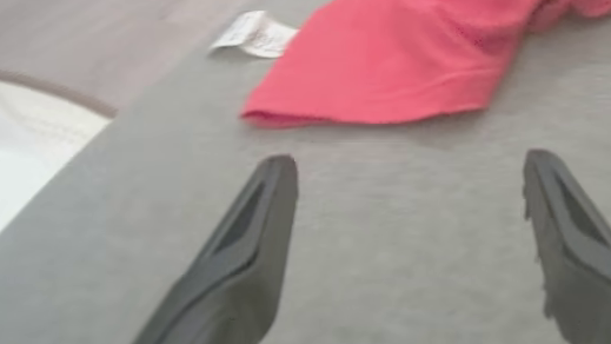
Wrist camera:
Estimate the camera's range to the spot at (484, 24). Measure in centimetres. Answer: about 22.5 centimetres
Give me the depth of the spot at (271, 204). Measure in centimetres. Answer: about 9.2 centimetres
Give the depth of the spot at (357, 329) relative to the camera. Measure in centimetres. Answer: about 18.4 centimetres
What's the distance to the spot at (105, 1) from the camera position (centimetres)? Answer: about 108.4 centimetres
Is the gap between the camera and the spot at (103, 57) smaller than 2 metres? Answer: yes
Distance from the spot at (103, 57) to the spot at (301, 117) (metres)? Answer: about 0.797 metres
